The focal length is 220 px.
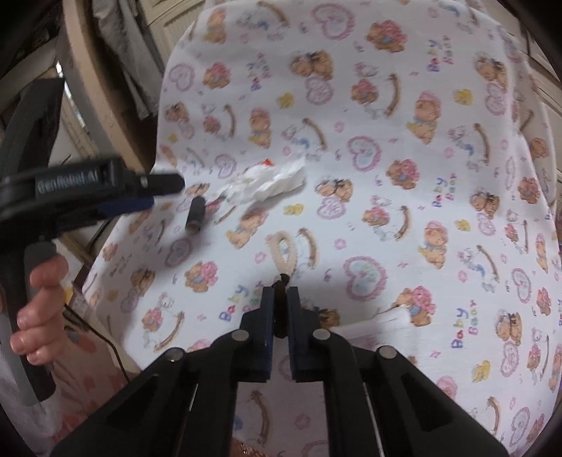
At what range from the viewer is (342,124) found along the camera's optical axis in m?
0.175

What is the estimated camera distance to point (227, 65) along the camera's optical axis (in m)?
0.158

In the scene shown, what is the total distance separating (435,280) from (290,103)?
19.8cm

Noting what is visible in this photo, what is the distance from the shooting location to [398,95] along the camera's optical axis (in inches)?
5.18

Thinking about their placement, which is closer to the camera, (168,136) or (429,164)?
(429,164)

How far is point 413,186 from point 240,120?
191mm

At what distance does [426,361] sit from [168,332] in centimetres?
18.6

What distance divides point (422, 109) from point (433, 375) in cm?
20.0

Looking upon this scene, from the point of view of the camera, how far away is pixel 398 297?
127 millimetres

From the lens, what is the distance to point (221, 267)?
172 mm

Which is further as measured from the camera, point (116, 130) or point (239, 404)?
point (116, 130)

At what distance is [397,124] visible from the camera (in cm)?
15.1

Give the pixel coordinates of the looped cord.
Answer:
(283, 254)

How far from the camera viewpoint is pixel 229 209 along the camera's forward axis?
0.216 metres

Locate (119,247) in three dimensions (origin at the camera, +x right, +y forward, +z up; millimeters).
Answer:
(-205, 222, -13)

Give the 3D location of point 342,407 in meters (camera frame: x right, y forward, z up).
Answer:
(0.017, 0.042, -0.045)

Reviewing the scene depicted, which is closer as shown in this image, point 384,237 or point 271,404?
point 271,404

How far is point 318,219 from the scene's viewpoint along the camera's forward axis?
0.605 feet
